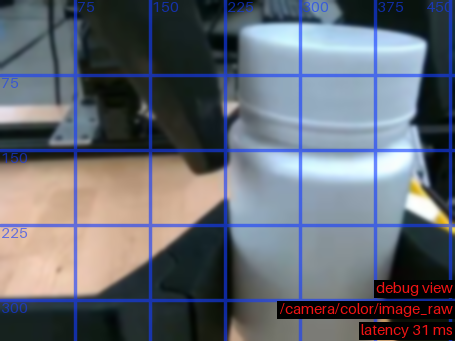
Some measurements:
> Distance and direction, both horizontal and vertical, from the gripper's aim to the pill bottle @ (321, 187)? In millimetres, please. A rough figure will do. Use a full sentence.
Along its own axes, the gripper should go toward the pill bottle @ (321, 187) by 0 mm to the right and 26 mm up.
